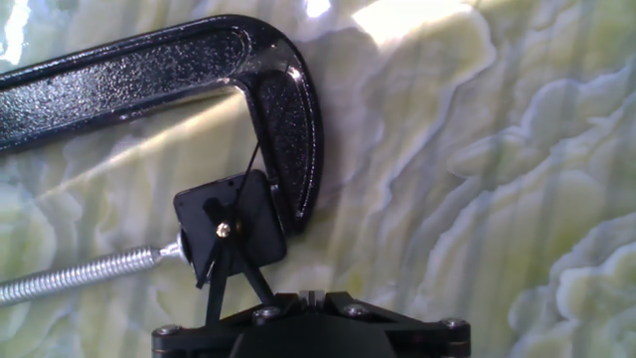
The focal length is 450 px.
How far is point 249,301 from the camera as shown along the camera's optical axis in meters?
0.278

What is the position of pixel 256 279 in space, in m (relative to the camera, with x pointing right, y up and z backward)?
(-0.036, -0.059, -0.254)

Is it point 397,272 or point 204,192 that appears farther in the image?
point 397,272

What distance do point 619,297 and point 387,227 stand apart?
0.154 metres

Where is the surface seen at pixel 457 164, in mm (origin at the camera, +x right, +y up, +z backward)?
(85, 6, -280)

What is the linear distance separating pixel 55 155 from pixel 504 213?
278 mm

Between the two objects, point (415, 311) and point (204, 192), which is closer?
point (204, 192)

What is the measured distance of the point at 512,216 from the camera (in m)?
0.282

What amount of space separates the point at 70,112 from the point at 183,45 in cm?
7.6

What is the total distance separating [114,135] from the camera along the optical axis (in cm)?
27.3

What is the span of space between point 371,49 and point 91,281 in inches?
8.50

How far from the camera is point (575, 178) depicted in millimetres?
282

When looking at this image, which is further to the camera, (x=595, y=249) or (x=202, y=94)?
(x=595, y=249)

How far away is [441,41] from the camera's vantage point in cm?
27.9

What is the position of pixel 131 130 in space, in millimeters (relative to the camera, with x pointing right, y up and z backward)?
(-115, 27, -273)

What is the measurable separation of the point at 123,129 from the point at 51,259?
0.090 m

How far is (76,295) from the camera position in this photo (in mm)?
274

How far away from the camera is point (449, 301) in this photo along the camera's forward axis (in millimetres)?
281

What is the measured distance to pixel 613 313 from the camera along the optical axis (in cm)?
28.5

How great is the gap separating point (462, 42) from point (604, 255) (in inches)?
6.33

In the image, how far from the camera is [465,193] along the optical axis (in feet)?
0.920
